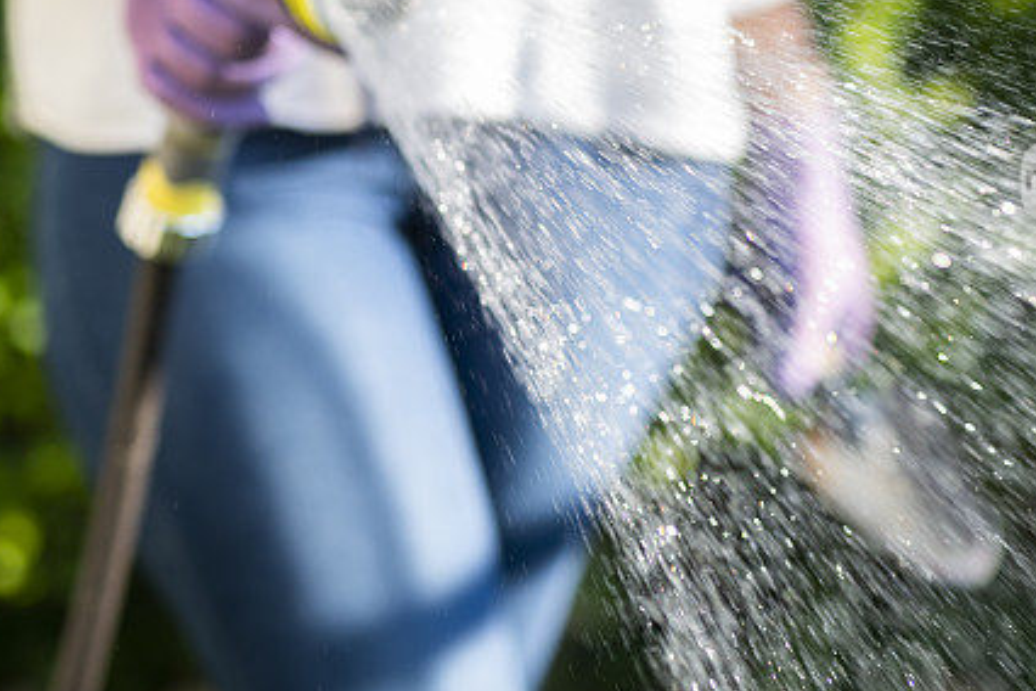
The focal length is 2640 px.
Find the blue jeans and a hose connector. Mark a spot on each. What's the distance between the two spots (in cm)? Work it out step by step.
Blue jeans: pixel (370, 458), depth ≈ 118.9 cm
Hose connector: pixel (173, 195), depth ≈ 120.0 cm
Gap in the image plane ≈ 14.9 cm
Depth gap = 120.0 − 118.9 = 1.1 cm
Total distance = √(gap in the image plane² + depth gap²) = √(14.9² + 1.1²) = 14.9 cm
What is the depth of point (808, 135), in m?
1.366
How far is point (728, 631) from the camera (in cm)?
120.6
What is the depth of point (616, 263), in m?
1.232
